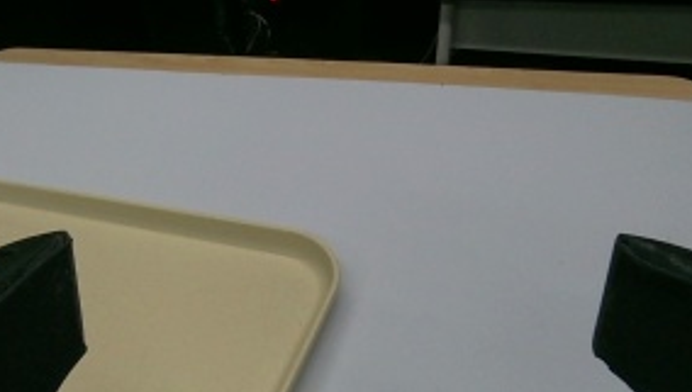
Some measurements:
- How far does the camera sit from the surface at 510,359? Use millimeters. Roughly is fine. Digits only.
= 225
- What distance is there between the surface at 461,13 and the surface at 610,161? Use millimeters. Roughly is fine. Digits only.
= 1168
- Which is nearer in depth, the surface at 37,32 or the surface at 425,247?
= surface at 425,247
